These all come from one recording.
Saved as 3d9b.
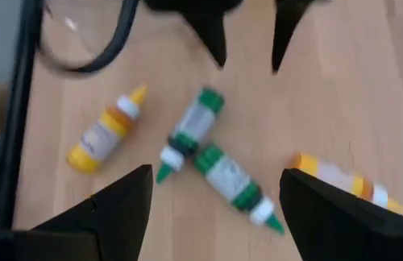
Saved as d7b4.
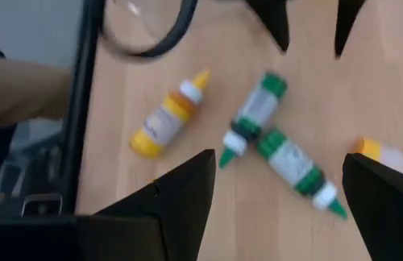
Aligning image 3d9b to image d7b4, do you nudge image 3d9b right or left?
right
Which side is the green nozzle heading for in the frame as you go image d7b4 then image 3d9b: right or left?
left
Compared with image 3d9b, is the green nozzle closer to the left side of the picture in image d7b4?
no
